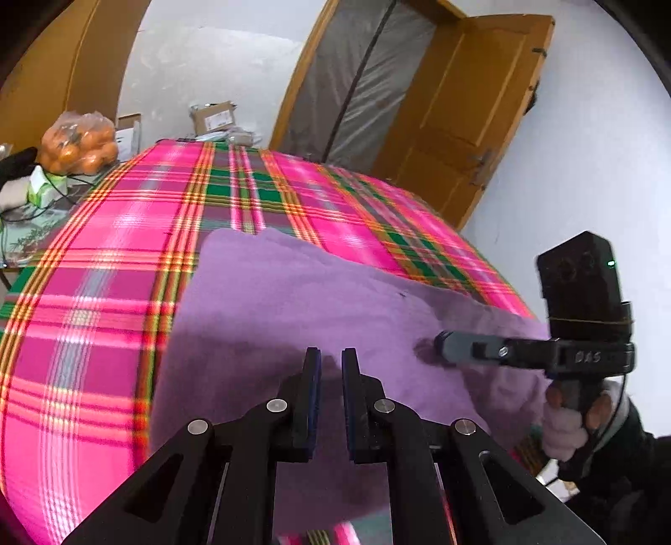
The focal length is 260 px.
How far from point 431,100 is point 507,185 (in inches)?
29.87

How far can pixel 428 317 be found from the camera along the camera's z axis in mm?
223

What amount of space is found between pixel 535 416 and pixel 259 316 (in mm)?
263

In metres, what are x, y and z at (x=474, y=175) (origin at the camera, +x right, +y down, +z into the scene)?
(0.623, -0.502, 0.954)

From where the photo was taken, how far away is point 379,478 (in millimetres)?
103

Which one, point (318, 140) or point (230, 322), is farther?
point (318, 140)

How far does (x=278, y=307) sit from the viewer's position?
16.8 centimetres

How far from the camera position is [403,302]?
22.1cm

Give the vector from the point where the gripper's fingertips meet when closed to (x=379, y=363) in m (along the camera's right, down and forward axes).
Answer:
(0.029, 0.013, 0.030)

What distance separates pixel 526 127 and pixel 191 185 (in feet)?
4.51

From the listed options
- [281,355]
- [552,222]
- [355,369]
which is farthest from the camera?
[552,222]

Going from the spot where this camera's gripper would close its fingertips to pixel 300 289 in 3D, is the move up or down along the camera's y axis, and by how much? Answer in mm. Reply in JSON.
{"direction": "up", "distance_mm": 34}

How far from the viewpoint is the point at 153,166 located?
32.3 centimetres

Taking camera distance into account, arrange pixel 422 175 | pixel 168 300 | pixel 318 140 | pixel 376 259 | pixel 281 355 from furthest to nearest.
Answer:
1. pixel 318 140
2. pixel 422 175
3. pixel 376 259
4. pixel 168 300
5. pixel 281 355

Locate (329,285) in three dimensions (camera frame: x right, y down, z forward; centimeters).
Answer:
(-0.4, -0.2, 20.2)

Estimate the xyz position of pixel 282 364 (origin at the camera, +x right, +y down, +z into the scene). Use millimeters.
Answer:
(-29, 42, 138)

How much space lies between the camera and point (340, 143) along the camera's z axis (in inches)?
64.67

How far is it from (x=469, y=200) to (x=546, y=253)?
97.4 centimetres

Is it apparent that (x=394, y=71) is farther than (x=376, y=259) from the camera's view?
Yes

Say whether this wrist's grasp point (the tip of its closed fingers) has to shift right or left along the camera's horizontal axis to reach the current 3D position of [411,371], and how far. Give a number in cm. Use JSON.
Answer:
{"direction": "right", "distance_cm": 5.3}

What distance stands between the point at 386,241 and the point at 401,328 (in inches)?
8.13

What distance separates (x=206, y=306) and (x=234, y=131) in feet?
3.96

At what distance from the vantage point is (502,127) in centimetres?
77.7

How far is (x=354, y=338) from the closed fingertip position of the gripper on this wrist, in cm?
4.1

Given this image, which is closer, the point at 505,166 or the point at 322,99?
the point at 505,166

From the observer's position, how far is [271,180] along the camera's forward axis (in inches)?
16.07

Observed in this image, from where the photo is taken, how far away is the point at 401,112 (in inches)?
59.15
